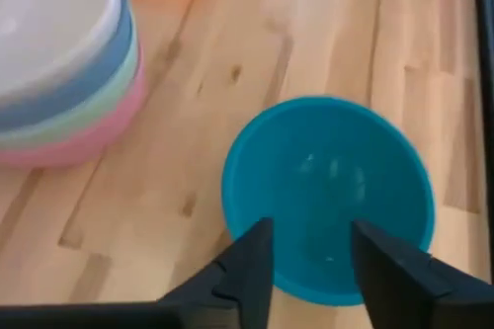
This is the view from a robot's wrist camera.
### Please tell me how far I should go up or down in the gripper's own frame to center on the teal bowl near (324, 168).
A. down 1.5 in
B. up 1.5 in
A. down 1.5 in

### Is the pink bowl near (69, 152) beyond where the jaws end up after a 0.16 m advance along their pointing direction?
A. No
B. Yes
A. No

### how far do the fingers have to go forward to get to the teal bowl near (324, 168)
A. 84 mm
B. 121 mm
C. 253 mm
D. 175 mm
D. 175 mm

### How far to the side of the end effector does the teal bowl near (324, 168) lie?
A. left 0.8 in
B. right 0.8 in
B. right 0.8 in

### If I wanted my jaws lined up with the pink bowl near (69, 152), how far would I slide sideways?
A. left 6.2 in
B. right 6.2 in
A. left 6.2 in

